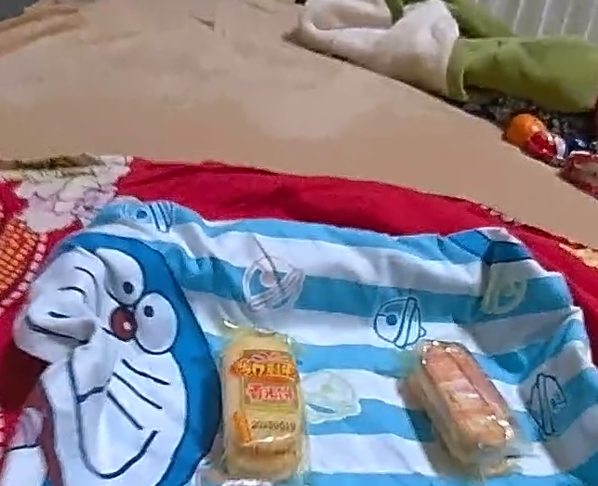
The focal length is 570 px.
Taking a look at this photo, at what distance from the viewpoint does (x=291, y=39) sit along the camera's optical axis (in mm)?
1050

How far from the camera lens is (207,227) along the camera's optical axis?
0.346 meters

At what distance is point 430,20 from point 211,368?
83.4cm

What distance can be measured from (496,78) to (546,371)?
0.637 m

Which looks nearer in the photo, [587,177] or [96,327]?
[96,327]

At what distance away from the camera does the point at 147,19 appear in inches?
41.53

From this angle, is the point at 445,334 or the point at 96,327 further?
the point at 445,334

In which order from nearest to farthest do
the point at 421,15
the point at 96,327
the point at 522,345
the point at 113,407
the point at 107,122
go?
the point at 96,327 < the point at 113,407 < the point at 522,345 < the point at 107,122 < the point at 421,15

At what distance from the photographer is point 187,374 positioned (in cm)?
30.2

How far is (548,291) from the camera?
0.335 m

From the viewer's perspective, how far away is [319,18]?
1002 millimetres

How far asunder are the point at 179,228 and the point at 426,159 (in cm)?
39.1

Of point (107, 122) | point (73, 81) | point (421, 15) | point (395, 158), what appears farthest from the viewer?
point (421, 15)

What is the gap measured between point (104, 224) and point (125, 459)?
0.149 m

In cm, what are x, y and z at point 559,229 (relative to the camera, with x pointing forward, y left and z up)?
(57.5, -27.9, 2.4)

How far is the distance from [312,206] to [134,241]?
0.156 meters

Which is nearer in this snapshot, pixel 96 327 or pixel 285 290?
pixel 96 327

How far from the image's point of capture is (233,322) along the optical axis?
0.329m

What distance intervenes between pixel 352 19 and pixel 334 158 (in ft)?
1.682

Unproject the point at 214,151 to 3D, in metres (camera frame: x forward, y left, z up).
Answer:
(0.551, 0.080, 0.090)

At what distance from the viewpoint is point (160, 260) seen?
0.316 meters

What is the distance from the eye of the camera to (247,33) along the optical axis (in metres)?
1.040

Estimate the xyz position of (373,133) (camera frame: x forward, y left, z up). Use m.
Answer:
(0.686, -0.090, 0.134)
